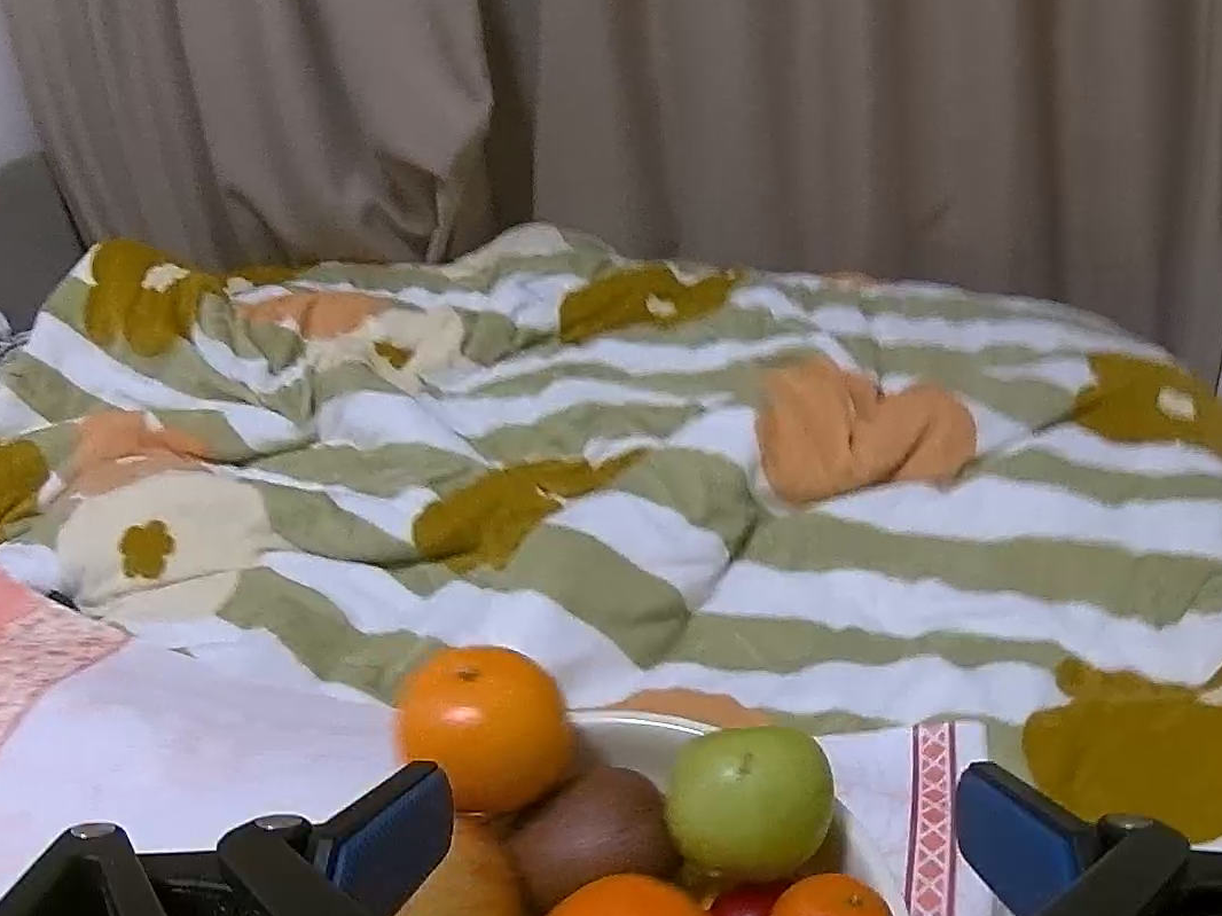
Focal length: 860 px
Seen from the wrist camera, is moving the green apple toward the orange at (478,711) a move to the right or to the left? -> Left
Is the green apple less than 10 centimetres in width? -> Yes
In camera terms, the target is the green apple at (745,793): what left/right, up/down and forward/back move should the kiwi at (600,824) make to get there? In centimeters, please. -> 4.5 centimetres to the right / 1.5 centimetres up / 1.6 centimetres back
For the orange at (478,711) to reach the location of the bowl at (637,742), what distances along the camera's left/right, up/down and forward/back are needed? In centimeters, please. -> 4.7 centimetres to the right / 1.8 centimetres down / 4.5 centimetres forward
